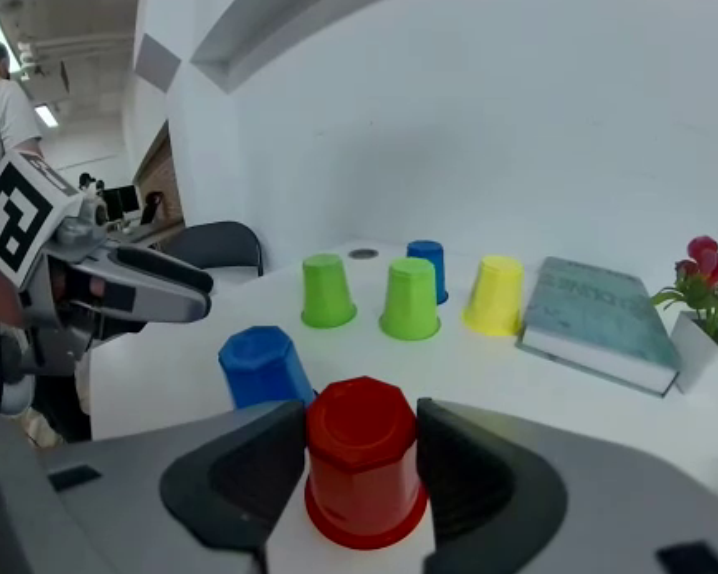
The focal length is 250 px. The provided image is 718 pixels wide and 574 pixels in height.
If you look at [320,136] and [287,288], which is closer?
[287,288]

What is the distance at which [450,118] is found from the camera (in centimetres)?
39.9

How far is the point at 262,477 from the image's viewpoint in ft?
0.222

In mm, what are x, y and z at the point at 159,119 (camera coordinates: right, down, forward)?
(-1459, -1210, 1330)

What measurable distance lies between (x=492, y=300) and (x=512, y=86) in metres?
0.367

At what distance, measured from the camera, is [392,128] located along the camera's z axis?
48.2cm

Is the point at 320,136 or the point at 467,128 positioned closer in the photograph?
the point at 467,128

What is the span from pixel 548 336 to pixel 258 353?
0.260 meters

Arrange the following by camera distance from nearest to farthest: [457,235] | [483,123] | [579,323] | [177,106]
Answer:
[579,323]
[483,123]
[457,235]
[177,106]

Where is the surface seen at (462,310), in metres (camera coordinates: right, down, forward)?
(0.136, 0.031, 0.315)

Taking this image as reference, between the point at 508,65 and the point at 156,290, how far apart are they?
0.558 meters

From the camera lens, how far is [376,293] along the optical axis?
376 millimetres

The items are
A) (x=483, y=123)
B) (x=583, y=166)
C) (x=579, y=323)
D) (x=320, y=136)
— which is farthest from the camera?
(x=320, y=136)

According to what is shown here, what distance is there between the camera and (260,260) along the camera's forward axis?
3.152 ft

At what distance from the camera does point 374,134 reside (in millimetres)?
515

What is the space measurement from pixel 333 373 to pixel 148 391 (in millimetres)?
206

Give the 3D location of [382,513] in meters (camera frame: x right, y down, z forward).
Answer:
(0.011, 0.105, 0.093)

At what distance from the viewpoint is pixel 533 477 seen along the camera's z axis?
42mm

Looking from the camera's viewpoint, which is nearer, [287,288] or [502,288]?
[502,288]

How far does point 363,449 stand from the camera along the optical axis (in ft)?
0.286

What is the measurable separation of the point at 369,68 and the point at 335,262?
0.488 m

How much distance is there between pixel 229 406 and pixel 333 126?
2.114 feet

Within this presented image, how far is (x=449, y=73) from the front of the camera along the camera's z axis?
361mm
